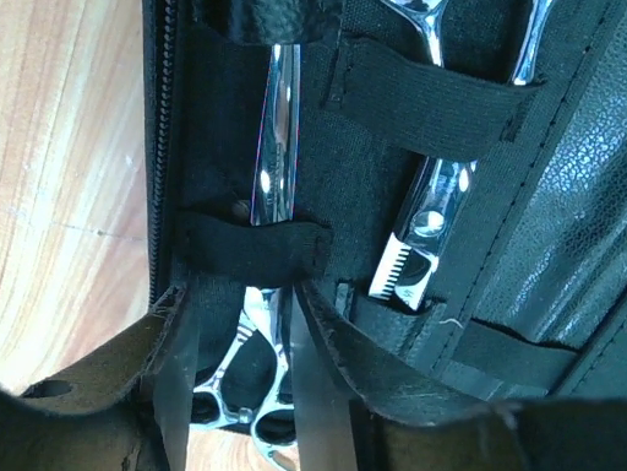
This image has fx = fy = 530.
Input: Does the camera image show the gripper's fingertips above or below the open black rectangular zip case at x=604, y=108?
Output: below
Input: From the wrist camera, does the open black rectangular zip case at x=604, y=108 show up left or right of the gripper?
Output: right
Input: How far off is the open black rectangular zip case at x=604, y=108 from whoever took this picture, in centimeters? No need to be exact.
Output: ~11 cm
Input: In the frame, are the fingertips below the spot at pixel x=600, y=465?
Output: no
